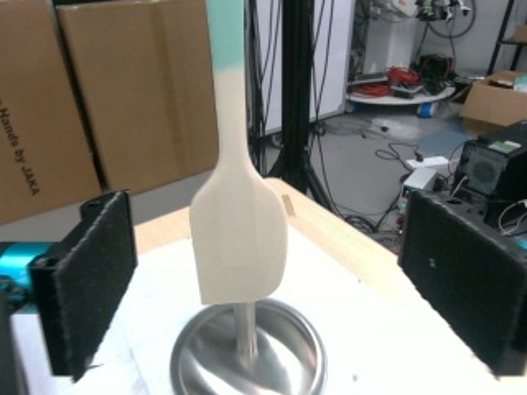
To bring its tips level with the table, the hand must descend 9.5in.
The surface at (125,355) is 0.0in above the table.
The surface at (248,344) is 1.1in above the table.
